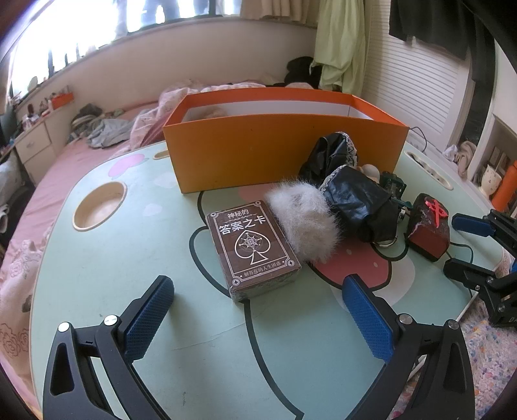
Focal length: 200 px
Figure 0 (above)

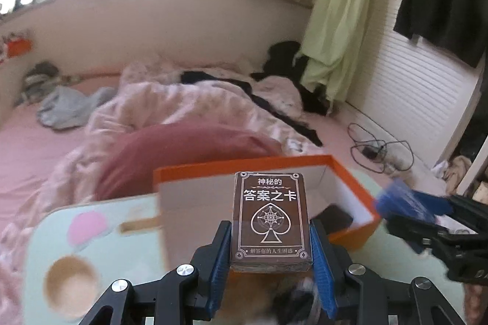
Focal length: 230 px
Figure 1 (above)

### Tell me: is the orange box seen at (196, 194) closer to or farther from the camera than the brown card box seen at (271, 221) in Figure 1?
farther

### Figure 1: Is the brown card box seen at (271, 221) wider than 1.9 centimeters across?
yes

